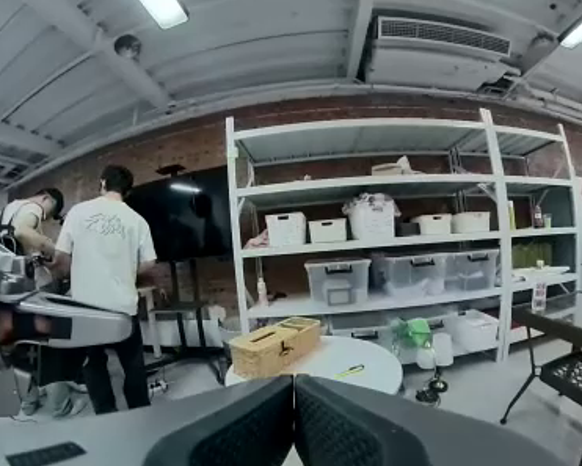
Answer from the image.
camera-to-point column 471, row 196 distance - 203 centimeters
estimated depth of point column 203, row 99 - 231 centimeters
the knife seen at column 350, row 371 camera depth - 56 centimeters
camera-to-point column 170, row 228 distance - 187 centimeters
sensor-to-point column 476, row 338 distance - 129 centimeters
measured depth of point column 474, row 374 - 128 centimeters
